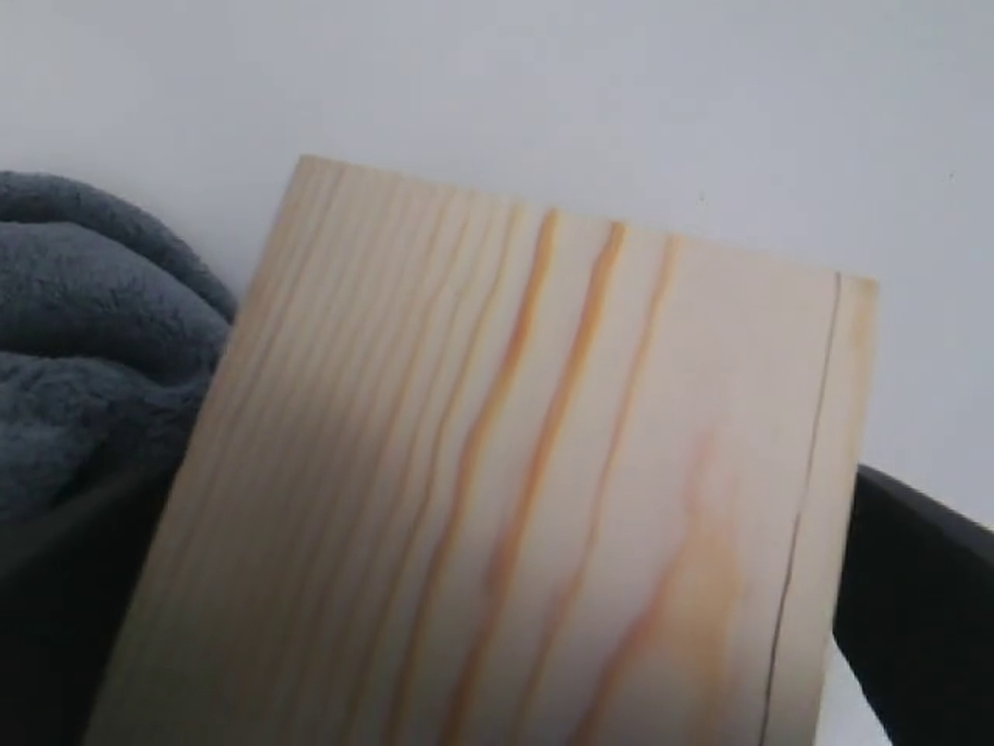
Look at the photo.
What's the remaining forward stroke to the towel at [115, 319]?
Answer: 2.0 inches.
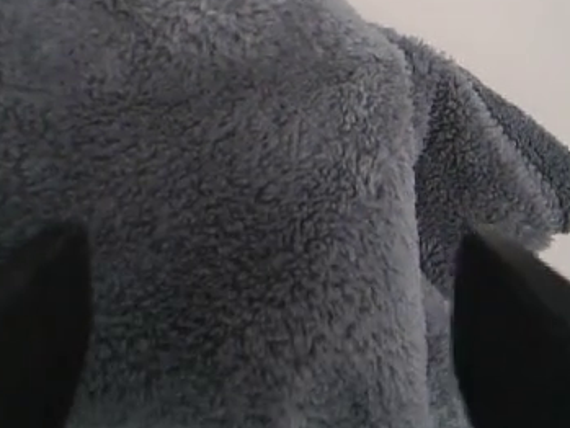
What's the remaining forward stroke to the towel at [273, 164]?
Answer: 1.7 inches.
